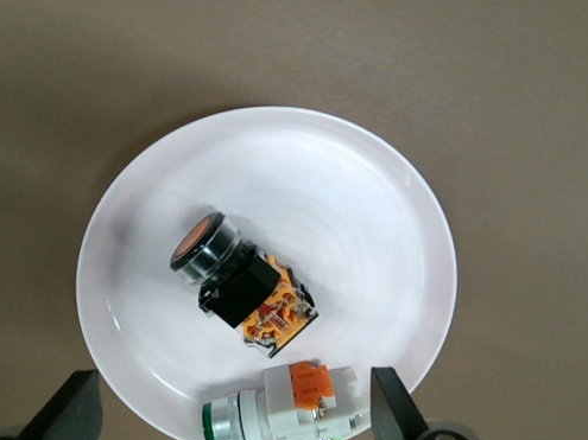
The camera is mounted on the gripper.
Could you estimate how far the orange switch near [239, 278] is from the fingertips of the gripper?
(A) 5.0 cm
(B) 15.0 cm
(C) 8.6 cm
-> (A) 5.0 cm
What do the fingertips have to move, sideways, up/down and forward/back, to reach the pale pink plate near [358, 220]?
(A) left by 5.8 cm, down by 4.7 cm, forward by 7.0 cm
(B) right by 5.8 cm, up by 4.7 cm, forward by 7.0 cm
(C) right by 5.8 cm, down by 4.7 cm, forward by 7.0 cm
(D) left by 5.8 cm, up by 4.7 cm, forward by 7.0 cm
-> (B) right by 5.8 cm, up by 4.7 cm, forward by 7.0 cm
